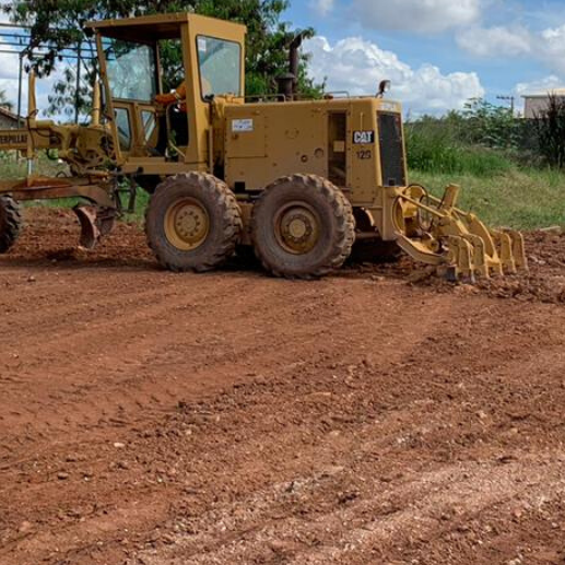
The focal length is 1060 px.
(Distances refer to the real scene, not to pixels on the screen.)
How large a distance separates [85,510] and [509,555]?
5.29ft

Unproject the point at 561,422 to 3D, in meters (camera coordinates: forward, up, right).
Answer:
(5.80, -0.73, 1.45)

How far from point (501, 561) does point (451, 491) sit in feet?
2.31

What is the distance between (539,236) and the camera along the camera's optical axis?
15.4m

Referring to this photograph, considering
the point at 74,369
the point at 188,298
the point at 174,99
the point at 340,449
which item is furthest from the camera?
the point at 174,99

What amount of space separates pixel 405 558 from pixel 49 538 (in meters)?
1.30

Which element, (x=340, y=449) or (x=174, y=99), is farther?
(x=174, y=99)

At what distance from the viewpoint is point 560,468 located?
16.5 ft

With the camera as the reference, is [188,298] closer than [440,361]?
No

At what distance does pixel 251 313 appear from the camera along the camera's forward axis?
338 inches

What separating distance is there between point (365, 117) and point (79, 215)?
371 centimetres

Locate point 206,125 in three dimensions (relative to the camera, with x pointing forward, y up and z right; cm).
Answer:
(1096, 164, -79)

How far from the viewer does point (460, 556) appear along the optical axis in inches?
157

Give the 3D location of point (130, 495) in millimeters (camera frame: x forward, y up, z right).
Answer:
(4414, -882, -631)

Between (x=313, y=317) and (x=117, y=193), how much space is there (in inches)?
150

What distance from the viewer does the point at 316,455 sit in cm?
509

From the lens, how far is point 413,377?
6.66 m

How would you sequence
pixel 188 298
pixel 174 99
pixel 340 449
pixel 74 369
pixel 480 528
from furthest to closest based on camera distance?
pixel 174 99
pixel 188 298
pixel 74 369
pixel 340 449
pixel 480 528

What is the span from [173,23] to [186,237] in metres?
2.21

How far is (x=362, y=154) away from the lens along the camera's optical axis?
10.5 metres

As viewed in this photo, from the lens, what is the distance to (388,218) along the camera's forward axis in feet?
34.6

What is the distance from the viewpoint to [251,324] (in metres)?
8.17

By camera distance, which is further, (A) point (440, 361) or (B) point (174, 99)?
(B) point (174, 99)
